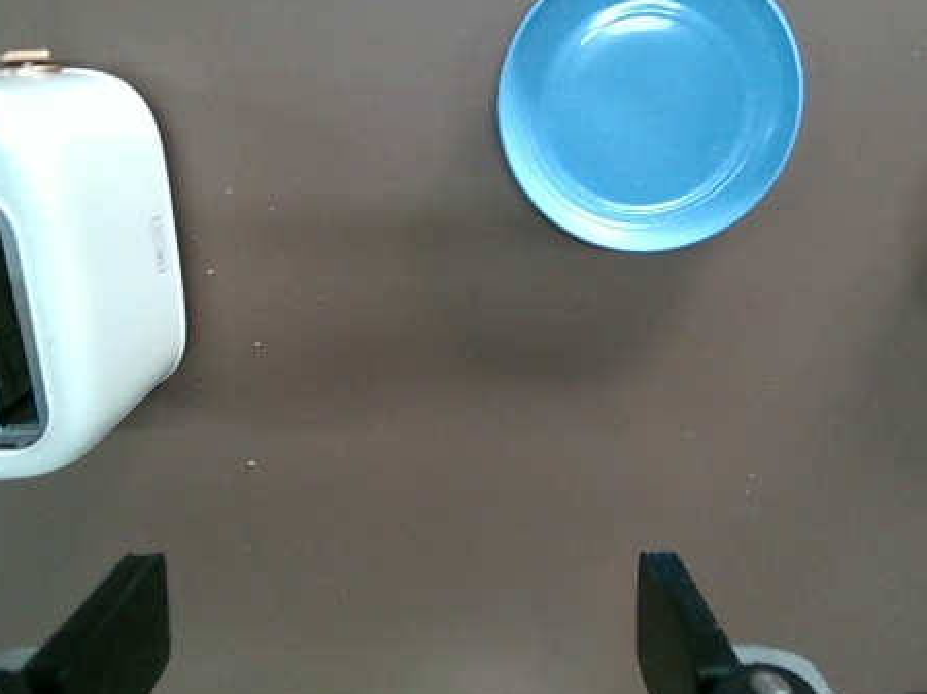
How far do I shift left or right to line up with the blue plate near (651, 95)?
right 14.2 centimeters
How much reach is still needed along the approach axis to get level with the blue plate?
38.9 centimeters
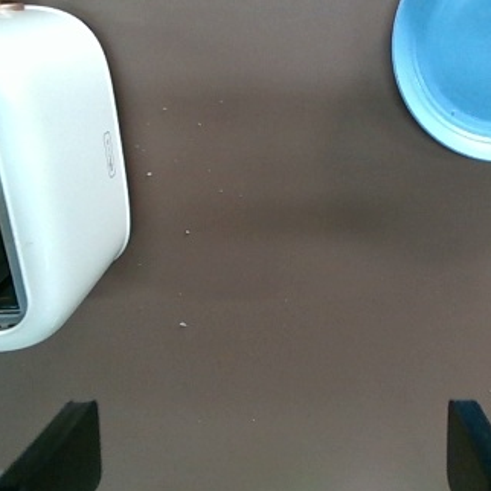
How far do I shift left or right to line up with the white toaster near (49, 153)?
left 16.0 centimeters
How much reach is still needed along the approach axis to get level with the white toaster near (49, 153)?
22.2 centimeters
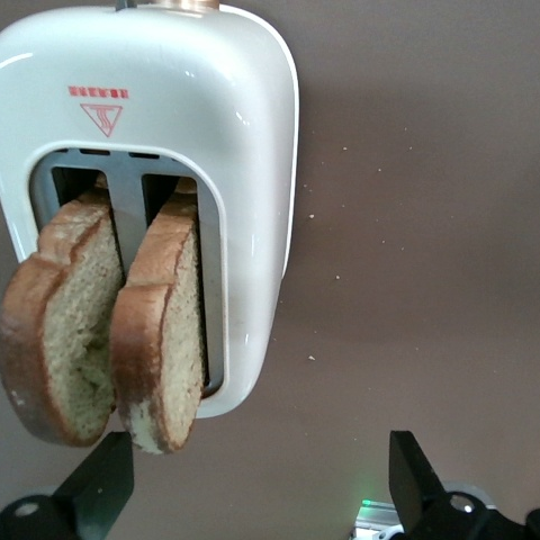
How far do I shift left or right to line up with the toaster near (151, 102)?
left 4.5 centimeters
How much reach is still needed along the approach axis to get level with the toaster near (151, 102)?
1.9 centimeters
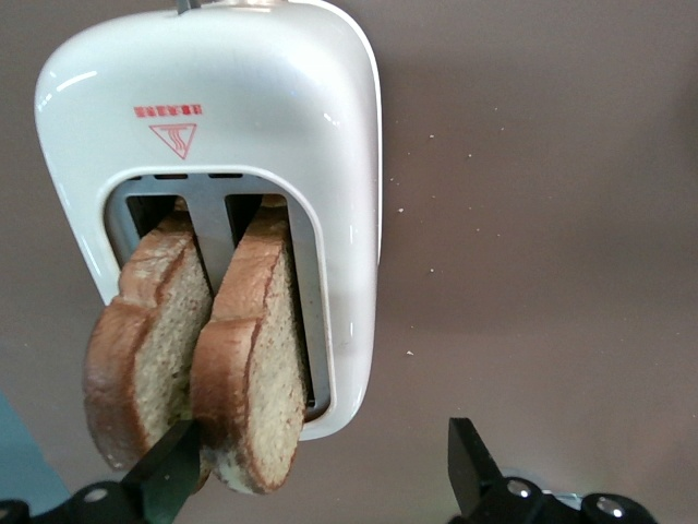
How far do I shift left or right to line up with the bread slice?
left 2.3 centimeters
